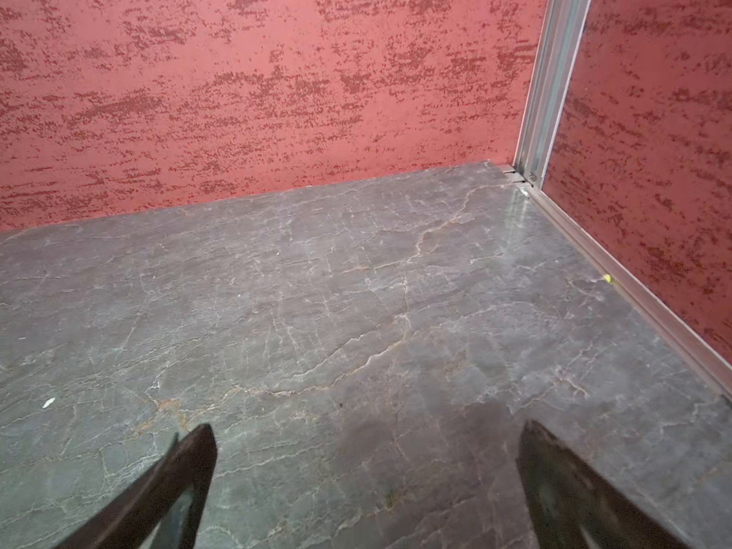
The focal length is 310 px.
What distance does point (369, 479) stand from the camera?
175mm

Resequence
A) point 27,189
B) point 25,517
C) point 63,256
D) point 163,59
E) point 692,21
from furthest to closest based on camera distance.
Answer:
point 27,189 → point 63,256 → point 163,59 → point 692,21 → point 25,517

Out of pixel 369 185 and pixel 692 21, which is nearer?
pixel 692 21

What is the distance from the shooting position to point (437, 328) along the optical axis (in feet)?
0.802

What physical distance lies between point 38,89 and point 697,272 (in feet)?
2.328

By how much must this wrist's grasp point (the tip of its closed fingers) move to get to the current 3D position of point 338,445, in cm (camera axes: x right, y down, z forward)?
(-1.5, 4.9, 9.4)

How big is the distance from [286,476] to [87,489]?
0.396 ft

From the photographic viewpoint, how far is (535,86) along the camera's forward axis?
0.401m

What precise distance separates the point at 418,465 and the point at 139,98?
474mm

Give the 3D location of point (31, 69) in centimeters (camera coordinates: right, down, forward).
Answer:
(-38.3, -22.0, 34.1)

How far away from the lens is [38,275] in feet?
1.138

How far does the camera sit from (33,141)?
1.275 feet

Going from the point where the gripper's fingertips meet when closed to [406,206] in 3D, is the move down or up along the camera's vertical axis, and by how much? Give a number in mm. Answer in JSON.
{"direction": "up", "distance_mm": 127}

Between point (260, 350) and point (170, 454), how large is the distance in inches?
6.61

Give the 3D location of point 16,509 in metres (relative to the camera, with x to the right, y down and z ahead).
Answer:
(-0.204, 0.128, 0.180)

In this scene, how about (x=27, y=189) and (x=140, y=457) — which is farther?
(x=27, y=189)

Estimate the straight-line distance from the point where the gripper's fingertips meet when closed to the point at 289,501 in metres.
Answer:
0.109

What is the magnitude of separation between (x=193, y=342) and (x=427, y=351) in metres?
0.191

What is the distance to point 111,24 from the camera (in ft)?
1.061

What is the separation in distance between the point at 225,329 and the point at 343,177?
28.4 centimetres

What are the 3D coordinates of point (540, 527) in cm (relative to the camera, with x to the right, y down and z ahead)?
(4.6, 6.2, 8.4)

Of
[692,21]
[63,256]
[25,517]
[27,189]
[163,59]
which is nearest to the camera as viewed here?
[25,517]

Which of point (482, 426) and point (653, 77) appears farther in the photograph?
point (653, 77)

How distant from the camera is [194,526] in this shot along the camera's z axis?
0.086m

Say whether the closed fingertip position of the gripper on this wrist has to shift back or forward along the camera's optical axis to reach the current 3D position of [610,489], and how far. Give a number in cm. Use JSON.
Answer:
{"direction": "back", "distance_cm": 2.9}

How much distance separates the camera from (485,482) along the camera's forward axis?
169mm

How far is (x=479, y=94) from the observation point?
409 millimetres
